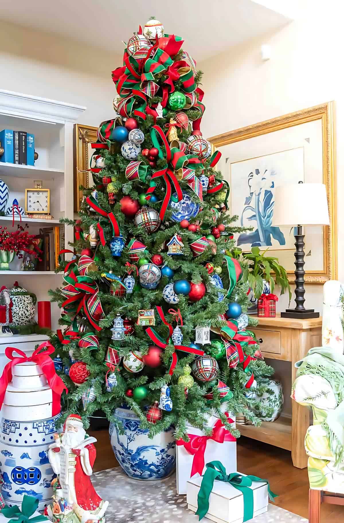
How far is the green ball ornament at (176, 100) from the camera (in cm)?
216.4
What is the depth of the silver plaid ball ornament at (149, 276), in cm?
202.7
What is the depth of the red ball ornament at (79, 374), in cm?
203.9
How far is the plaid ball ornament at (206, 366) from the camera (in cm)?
201.2
